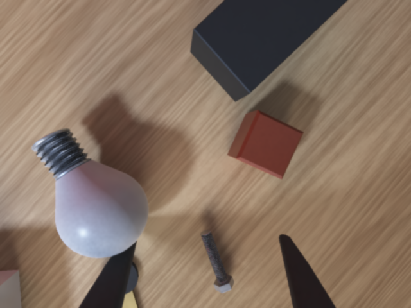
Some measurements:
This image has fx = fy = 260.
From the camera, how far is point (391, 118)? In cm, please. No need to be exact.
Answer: 15 cm.
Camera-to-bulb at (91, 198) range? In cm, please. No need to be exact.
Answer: 10 cm.
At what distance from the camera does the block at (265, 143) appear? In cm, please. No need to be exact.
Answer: 11 cm.
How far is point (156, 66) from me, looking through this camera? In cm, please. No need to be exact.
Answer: 13 cm.
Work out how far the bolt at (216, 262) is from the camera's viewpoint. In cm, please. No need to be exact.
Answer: 13 cm.
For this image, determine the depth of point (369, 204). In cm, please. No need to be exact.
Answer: 15 cm.
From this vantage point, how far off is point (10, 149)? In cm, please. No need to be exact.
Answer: 13 cm.
